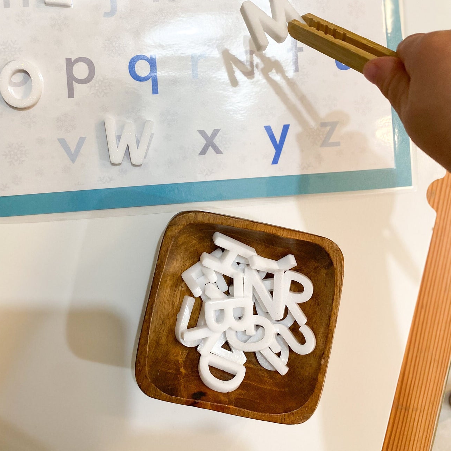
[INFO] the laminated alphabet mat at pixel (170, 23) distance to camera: 37 cm
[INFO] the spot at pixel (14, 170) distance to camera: 36 cm
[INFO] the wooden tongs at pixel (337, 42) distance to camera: 29 cm
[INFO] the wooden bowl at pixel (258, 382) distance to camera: 35 cm
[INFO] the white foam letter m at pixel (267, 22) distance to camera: 34 cm
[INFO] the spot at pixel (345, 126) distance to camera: 38 cm
